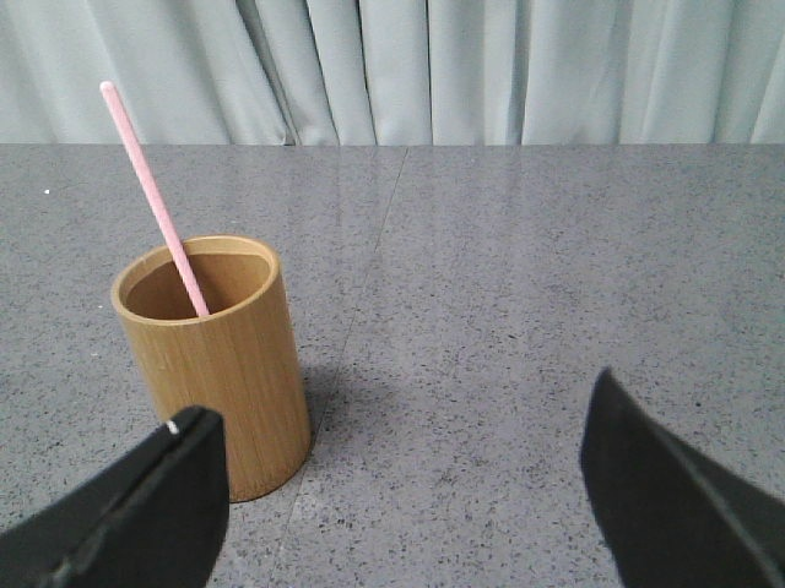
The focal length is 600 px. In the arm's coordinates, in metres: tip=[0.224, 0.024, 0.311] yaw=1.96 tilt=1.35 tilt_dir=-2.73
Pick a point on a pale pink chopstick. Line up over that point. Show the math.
Pale pink chopstick: pixel (157, 202)
Spot straight below the gripper: below the picture
Error right in the picture ~ -0.131 m
Error up in the picture ~ 0.210 m
Picture right, in the arm's axes = (cos(yaw), sin(yaw)) = (cos(1.96), sin(1.96)) = (-0.379, 0.925)
Picture up, in the arm's axes = (-sin(yaw), cos(yaw)) = (-0.925, -0.379)
Move = error right * picture right + error up * picture up = -0.131 * (-0.379, 0.925) + 0.210 * (-0.925, -0.379) = (-0.145, -0.201) m
New position = tip + move = (0.224, 0.024) + (-0.145, -0.201) = (0.079, -0.177) m
Distance to move = sqrt((-0.145)**2 + (-0.201)**2) = 0.248 m
Lined up before the move (within 0.02 m)? 0.248 >= 0.02, so no
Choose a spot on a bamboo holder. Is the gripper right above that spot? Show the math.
Bamboo holder: pixel (221, 361)
Spot straight below the gripper: below the picture
Error right in the picture ~ -0.094 m
Error up in the picture ~ 0.139 m
Picture right, in the arm's axes = (cos(yaw), sin(yaw)) = (cos(1.96), sin(1.96)) = (-0.379, 0.925)
Picture up, in the arm's axes = (-sin(yaw), cos(yaw)) = (-0.925, -0.379)
Move = error right * picture right + error up * picture up = -0.094 * (-0.379, 0.925) + 0.139 * (-0.925, -0.379) = (-0.093, -0.140) m
New position = tip + move = (0.224, 0.024) + (-0.093, -0.140) = (0.131, -0.116) m
Distance to move = sqrt((-0.093)**2 + (-0.140)**2) = 0.168 m
Lined up (within 0.02 m)? 0.168 >= 0.02, so no
